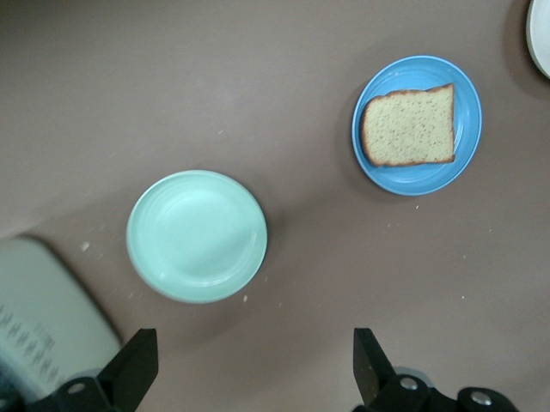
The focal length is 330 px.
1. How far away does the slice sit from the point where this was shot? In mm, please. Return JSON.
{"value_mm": 476}
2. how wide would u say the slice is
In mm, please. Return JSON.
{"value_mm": 134}
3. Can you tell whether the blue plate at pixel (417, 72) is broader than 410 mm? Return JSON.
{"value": false}
